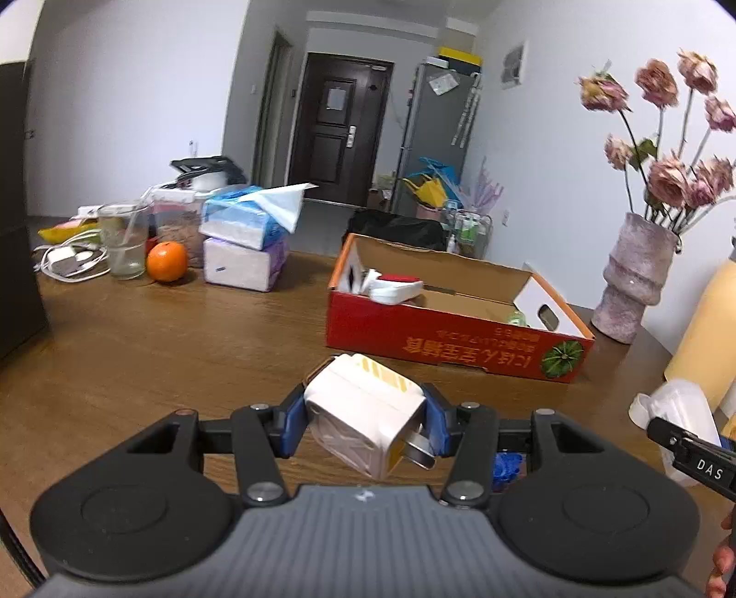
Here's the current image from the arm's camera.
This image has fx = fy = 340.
Give me the range from the camera to the brown wooden table seen at 161,350. Round it. Spell it out.
Answer: Twelve inches
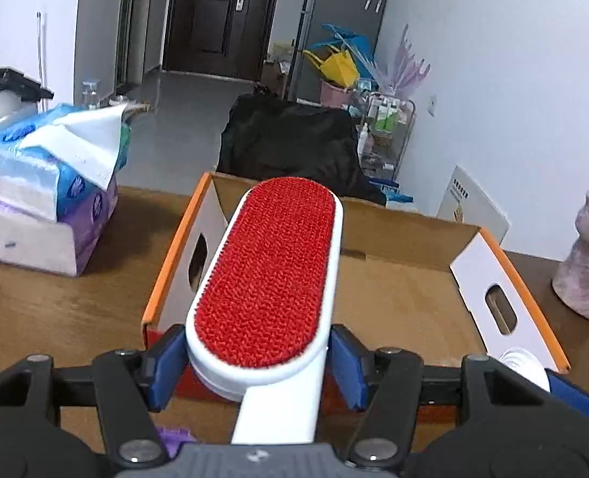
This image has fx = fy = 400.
Give me the range from the camera to the open cardboard box seen at 402,301. Round it. Spell it out.
Answer: Sixteen inches
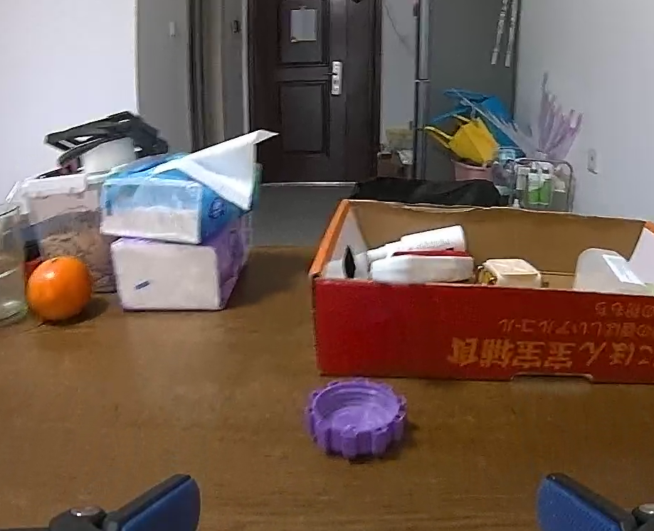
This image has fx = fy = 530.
Give me the range from the camera to the red cardboard box seen at 530,344. Round it. Spell it out.
Answer: Thirteen inches
